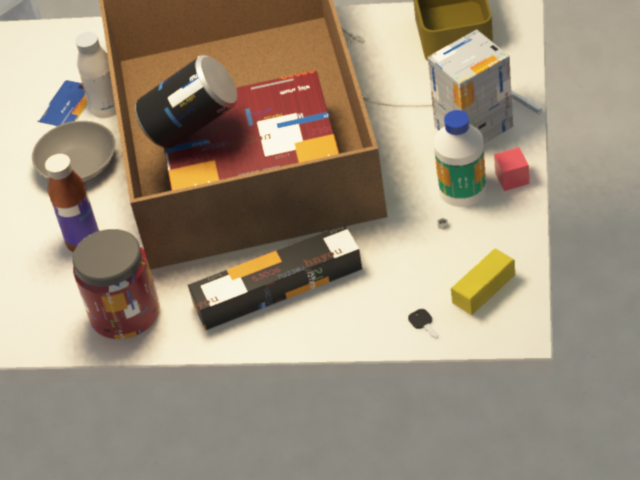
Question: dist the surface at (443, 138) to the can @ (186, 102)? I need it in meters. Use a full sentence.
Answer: The segment joining the surface at (443, 138) and the can @ (186, 102) has a length of 0.31 metres.

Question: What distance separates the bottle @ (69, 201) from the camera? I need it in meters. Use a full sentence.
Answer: The picture puts the bottle @ (69, 201) at a depth of 2.05 metres.

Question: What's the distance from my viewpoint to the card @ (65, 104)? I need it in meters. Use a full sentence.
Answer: Along the camera's viewing axis, the card @ (65, 104) is 2.30 metres out.

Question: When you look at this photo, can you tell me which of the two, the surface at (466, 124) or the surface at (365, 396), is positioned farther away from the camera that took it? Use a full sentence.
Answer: Of the surface at (466, 124) and the surface at (365, 396), the one farther from the camera is the surface at (365, 396).

